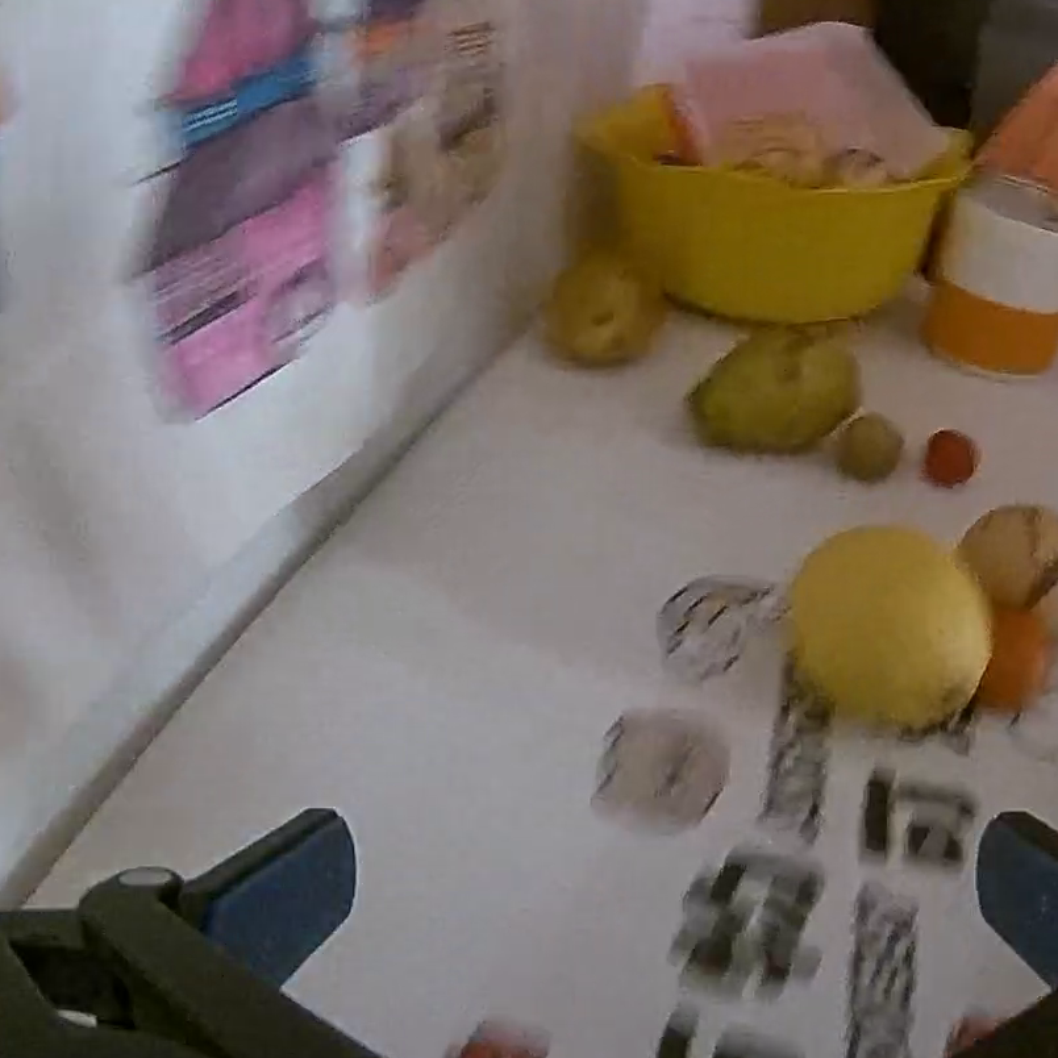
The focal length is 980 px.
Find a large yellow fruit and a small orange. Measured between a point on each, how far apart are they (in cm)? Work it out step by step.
Large yellow fruit: at (887, 628), depth ≈ 25.3 cm
Small orange: at (1015, 658), depth ≈ 28.4 cm
Gap across the image ≈ 4.9 cm
Depth gap = 28.4 − 25.3 = 3.1 cm
Total distance = √(gap across the image² + depth gap²) = √(4.9² + 3.1²) = 5.8 cm
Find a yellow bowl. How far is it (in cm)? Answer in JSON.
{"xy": [769, 230], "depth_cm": 44.3}
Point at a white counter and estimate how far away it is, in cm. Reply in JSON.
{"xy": [449, 619], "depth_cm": 29.2}
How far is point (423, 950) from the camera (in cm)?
20.0
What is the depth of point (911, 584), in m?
0.26
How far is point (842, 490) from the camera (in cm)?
38.7
